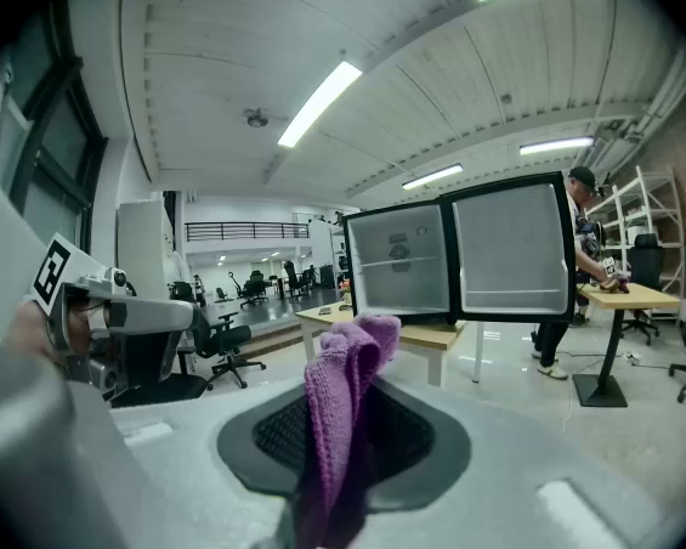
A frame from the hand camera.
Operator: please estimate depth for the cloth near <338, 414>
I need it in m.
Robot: About 0.070 meters
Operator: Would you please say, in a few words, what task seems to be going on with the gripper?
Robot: Wiping a small fridge with a cloth
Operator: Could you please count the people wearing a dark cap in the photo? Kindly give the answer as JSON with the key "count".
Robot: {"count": 1}
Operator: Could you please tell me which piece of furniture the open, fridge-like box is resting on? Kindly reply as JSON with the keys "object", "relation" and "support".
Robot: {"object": "open fridge-like box", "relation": "on", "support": "wooden-topped table"}
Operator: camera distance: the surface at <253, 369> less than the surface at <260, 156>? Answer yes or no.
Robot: Yes
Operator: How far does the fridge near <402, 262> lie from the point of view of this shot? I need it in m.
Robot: About 0.885 meters
